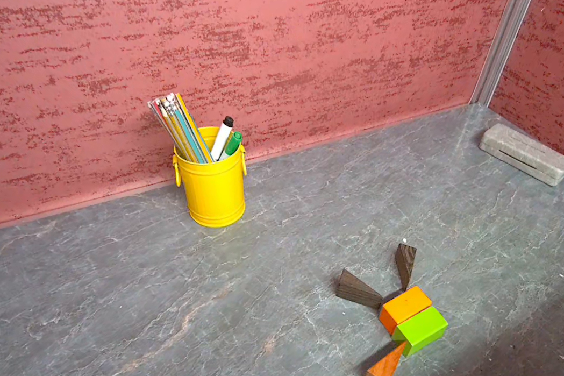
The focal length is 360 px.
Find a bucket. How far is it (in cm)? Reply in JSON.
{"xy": [214, 182], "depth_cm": 52.6}
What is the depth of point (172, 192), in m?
0.632
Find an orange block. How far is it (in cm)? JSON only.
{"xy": [411, 301], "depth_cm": 46.8}
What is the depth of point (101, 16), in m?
0.476
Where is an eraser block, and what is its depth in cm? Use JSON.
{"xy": [512, 146], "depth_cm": 71.4}
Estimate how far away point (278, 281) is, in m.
0.519
